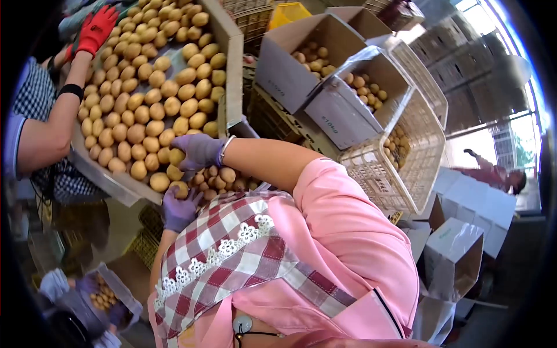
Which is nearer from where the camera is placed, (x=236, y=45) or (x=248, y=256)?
(x=248, y=256)

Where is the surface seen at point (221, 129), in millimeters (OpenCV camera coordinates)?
(-139, -108, 406)

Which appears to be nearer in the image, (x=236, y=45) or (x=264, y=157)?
(x=264, y=157)

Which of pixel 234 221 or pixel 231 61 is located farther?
pixel 231 61

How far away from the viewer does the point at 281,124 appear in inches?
32.77

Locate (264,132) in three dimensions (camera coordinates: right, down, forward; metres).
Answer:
(-0.090, -0.257, 1.095)

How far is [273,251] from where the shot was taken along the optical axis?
0.186 meters

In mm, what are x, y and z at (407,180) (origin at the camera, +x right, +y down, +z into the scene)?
(655, 30, 745)

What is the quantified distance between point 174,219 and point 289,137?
67.3 centimetres

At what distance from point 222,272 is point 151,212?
0.961m

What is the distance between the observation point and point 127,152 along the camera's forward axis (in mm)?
348

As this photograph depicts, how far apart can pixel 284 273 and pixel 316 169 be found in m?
0.159

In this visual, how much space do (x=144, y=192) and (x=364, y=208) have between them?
45.5 cm

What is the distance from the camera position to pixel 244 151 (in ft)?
1.028

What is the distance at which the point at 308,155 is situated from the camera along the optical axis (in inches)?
11.47

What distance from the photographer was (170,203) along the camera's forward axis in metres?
0.360

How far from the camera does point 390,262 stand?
133 millimetres

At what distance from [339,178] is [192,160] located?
278 millimetres

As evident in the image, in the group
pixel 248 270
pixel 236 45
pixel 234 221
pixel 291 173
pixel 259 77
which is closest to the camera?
pixel 248 270

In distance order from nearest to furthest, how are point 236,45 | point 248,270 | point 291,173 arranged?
point 248,270 → point 291,173 → point 236,45

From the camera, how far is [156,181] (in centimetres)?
39.0

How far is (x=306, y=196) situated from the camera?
255 millimetres

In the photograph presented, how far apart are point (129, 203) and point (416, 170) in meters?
1.150
